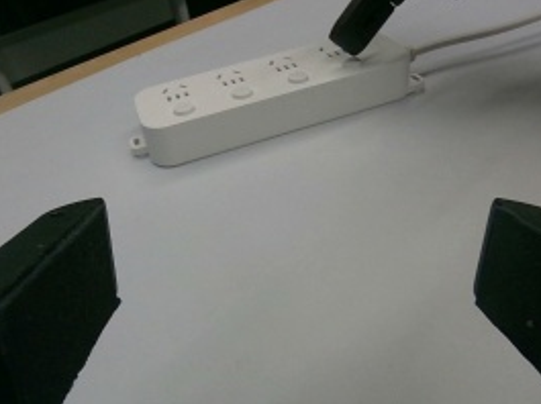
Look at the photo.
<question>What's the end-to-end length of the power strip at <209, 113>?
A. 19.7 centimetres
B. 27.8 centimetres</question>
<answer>A</answer>
